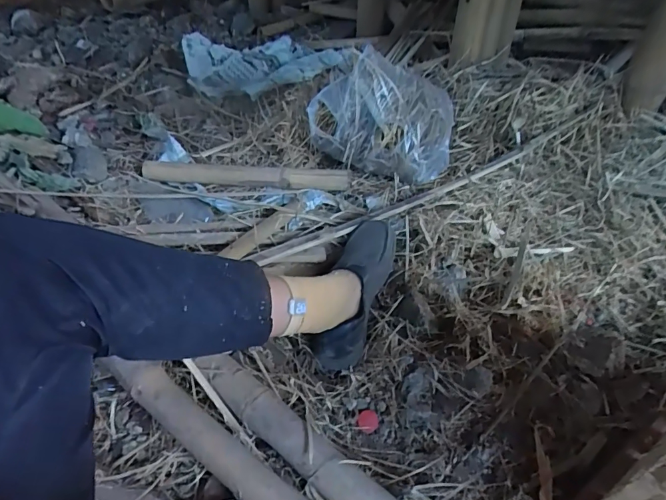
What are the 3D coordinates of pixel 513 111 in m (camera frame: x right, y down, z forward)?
(0.421, -0.323, 1.014)

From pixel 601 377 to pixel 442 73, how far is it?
881 millimetres

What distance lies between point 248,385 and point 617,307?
2.058 ft

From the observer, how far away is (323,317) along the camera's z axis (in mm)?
614

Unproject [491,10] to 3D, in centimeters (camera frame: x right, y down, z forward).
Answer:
(40.8, -61.8, 112.4)

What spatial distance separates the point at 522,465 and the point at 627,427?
15.3 centimetres

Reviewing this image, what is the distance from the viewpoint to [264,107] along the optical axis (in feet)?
3.71

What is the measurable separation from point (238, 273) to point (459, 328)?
1.250 feet

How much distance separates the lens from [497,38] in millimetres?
1222

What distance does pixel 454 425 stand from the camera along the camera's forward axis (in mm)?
620

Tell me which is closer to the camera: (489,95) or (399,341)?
(399,341)

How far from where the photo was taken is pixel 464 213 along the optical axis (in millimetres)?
825

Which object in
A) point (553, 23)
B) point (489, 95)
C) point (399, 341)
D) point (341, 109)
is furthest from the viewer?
point (553, 23)

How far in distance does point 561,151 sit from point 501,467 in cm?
69.9

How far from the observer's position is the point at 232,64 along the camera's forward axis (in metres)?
1.33

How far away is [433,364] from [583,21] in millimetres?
1314

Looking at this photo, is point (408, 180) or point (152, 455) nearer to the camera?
point (152, 455)

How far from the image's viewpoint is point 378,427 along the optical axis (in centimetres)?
62.7

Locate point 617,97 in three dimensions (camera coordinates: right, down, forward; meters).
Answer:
(0.643, -0.346, 0.986)

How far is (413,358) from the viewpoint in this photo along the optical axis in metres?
0.68

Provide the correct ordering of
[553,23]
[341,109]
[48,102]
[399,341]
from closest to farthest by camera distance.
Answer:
1. [399,341]
2. [341,109]
3. [48,102]
4. [553,23]

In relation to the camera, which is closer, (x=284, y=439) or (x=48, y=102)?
(x=284, y=439)

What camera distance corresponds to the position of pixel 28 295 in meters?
0.34
